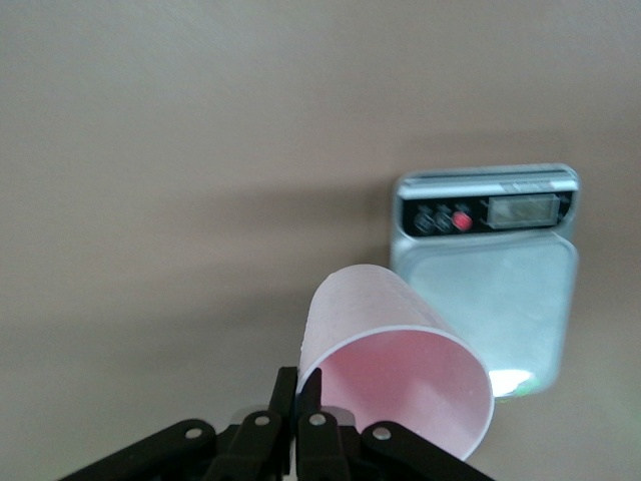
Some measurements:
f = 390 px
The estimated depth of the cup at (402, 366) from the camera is 20.6 centimetres.
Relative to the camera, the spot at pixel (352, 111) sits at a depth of 27.7 centimetres.
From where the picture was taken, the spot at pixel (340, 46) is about 26.2 centimetres away.
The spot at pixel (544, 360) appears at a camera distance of 33.7 centimetres.
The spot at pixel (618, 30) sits 28.2 centimetres from the camera.
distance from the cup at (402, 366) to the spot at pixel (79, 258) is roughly 24.4 centimetres
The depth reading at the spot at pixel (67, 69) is 24.6 centimetres.
